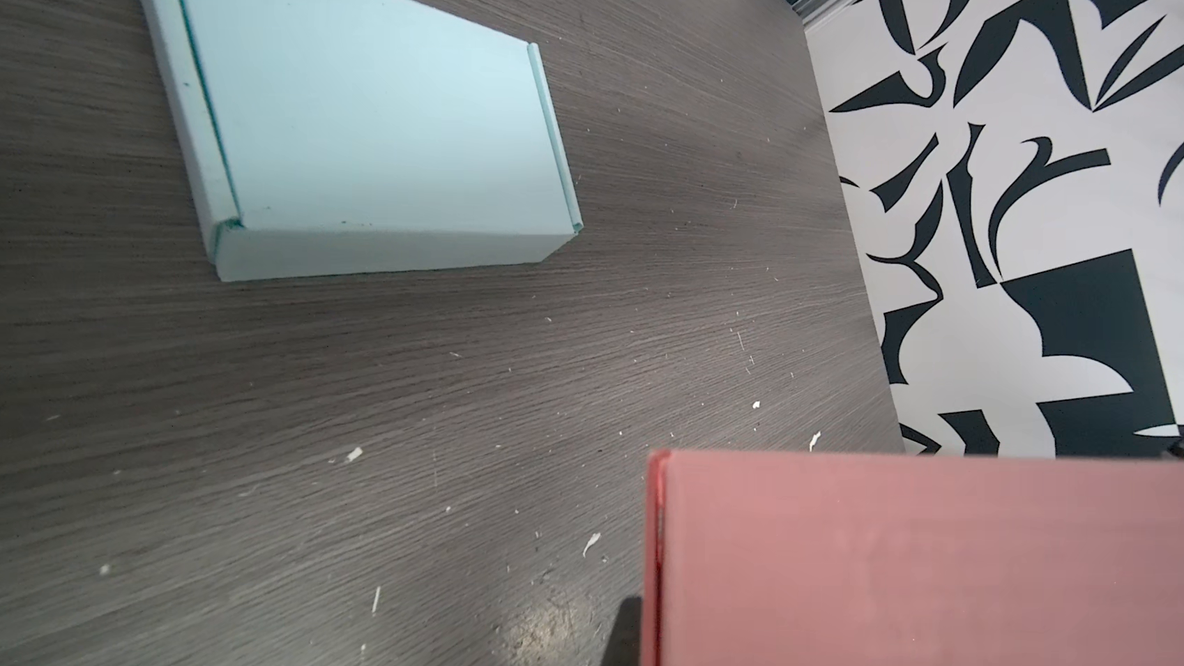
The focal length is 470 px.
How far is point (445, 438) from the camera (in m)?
0.228
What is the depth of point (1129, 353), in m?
0.583
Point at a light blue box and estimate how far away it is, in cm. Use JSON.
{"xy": [370, 139], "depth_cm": 18.7}
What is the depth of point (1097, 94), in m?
0.572
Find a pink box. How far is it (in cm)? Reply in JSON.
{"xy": [1123, 624], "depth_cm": 5.8}
